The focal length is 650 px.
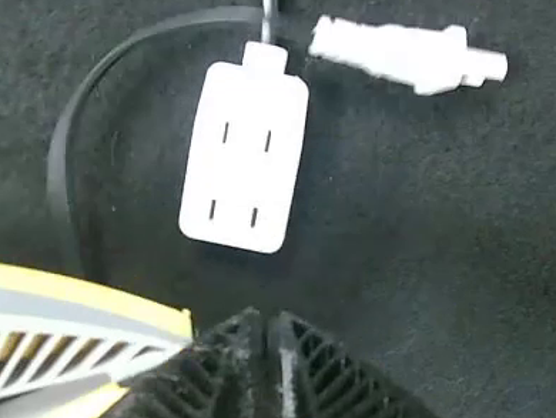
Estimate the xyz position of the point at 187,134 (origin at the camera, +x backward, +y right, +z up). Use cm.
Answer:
(-20.0, -2.7, 2.2)

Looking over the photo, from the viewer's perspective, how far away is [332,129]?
0.20 metres

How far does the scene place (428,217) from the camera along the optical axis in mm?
202

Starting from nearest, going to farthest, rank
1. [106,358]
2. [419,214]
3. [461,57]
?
[106,358], [461,57], [419,214]

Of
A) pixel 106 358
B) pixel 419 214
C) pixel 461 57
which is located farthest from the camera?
pixel 419 214

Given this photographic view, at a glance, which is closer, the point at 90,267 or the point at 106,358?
the point at 106,358

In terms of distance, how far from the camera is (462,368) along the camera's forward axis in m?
0.21

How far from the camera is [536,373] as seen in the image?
0.692 ft

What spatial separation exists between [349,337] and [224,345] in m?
0.10

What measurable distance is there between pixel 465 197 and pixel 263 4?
0.275 ft

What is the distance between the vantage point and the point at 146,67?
0.20 metres

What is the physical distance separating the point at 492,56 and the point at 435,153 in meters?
0.03

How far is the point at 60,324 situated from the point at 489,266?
14.5 cm

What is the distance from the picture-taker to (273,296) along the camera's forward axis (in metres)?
0.21

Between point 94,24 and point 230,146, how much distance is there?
0.178 feet

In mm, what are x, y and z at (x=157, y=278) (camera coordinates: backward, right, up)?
(-209, -39, -23)

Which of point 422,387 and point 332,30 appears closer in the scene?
point 332,30

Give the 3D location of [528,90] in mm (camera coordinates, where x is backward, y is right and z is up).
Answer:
(-193, 75, 35)

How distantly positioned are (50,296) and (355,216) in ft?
0.39

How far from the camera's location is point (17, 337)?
10.4 cm

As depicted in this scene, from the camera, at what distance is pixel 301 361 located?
0.12 metres

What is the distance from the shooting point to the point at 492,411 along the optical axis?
0.21 m

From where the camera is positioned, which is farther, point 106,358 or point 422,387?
point 422,387
